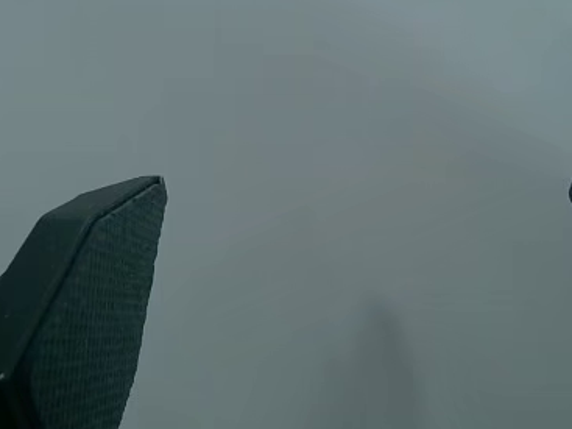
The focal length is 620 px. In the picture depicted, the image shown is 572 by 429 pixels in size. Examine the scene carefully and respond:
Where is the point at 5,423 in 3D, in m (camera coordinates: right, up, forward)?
(-0.027, -0.020, 0.061)

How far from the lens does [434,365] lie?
0.438ft

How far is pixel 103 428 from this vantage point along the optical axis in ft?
0.250

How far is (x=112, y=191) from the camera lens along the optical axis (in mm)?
92

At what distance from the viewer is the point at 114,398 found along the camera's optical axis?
0.079m

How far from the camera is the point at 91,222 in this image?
77 mm

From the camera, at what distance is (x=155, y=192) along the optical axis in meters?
0.098

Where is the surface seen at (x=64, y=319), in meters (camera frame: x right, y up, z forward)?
(-0.023, -0.011, 0.067)

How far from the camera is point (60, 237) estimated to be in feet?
0.241

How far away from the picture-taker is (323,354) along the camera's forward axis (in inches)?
5.29

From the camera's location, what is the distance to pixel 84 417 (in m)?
0.071

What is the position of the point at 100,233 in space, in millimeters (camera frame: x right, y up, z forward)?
(-22, -2, 76)
